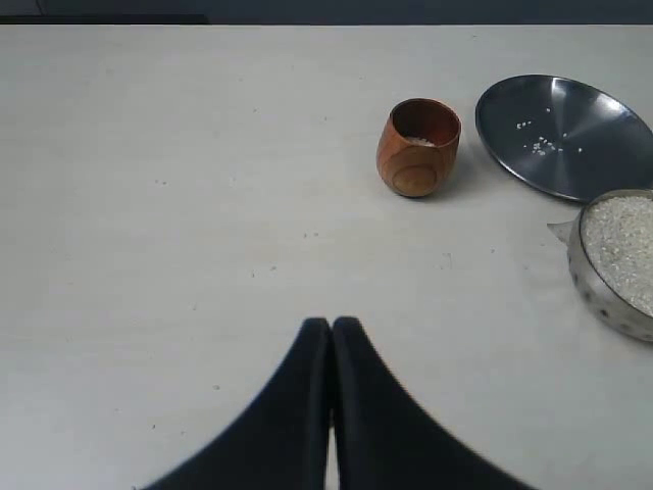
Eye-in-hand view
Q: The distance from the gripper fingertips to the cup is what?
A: Roughly 35 centimeters.
